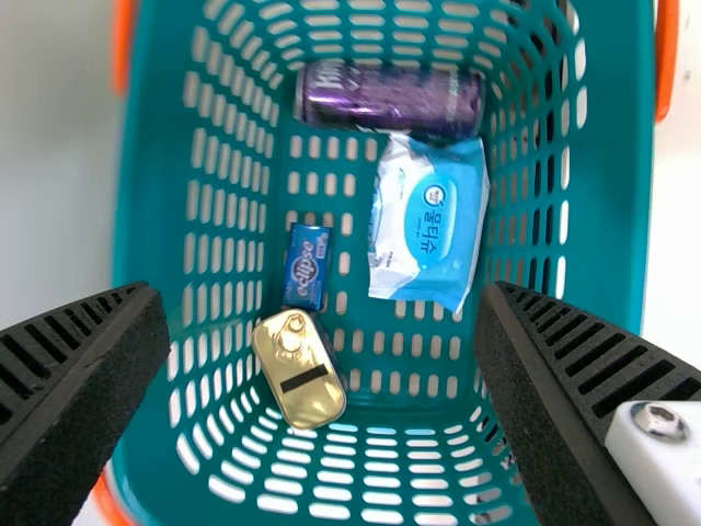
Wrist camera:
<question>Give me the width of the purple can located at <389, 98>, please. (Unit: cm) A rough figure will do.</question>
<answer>About 6 centimetres</answer>
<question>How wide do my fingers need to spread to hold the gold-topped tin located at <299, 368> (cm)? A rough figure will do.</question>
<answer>About 5 centimetres</answer>
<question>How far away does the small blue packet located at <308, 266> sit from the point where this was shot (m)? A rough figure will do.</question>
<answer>About 0.38 metres</answer>
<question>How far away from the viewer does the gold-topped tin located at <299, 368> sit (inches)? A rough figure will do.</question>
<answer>About 14 inches</answer>
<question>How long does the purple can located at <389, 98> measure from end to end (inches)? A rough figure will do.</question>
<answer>About 6 inches</answer>
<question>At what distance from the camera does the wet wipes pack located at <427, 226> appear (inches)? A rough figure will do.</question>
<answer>About 14 inches</answer>
